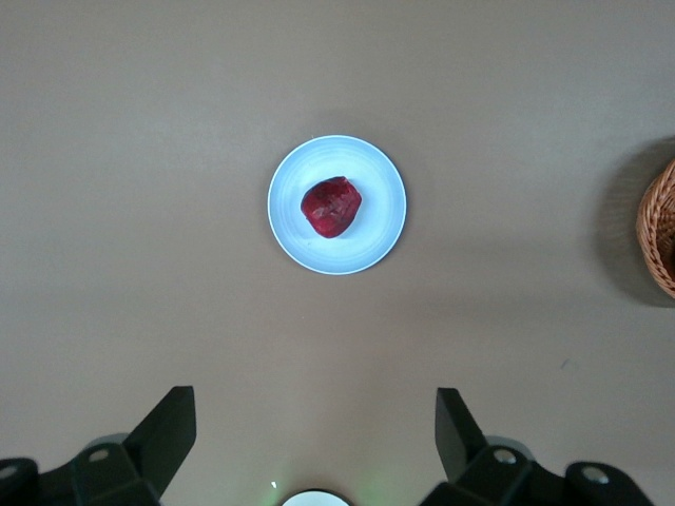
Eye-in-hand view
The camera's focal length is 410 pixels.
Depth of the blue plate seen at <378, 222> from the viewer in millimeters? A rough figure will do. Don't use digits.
Six hundred millimetres

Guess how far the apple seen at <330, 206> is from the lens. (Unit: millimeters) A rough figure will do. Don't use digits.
Five hundred thirty-eight millimetres

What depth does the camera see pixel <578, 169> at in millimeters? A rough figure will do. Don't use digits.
Five hundred eighty millimetres

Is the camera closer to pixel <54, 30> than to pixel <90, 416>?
Yes

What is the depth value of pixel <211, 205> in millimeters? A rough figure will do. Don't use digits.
Six hundred twenty-two millimetres

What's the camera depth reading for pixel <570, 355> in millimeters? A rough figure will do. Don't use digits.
Six hundred thirty-one millimetres

